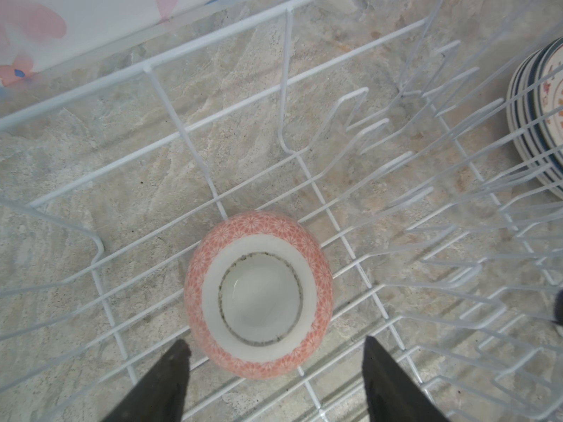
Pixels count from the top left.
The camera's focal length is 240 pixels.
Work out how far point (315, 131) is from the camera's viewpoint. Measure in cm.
Point (315, 131) sits 25.0 centimetres from the camera.
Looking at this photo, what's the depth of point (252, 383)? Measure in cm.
In this image, the depth of point (252, 383) is roughly 19.6 centimetres.
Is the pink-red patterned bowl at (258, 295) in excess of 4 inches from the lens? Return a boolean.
true
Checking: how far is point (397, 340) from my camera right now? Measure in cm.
The distance from the camera to point (397, 340) is 21.5 centimetres.
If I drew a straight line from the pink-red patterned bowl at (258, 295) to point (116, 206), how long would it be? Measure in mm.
The 3D distance between the pink-red patterned bowl at (258, 295) and point (116, 206) comes to 171 millimetres.
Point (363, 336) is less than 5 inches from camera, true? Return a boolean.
false
